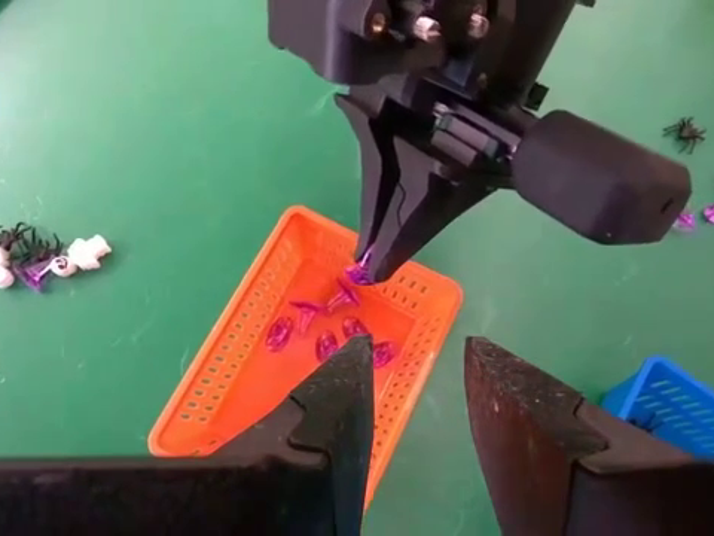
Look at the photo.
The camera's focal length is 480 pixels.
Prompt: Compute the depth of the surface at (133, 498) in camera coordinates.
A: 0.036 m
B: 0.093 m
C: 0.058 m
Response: A

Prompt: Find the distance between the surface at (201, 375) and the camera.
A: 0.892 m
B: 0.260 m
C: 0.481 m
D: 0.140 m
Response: B

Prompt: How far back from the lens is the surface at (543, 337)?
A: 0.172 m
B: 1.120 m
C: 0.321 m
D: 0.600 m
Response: C

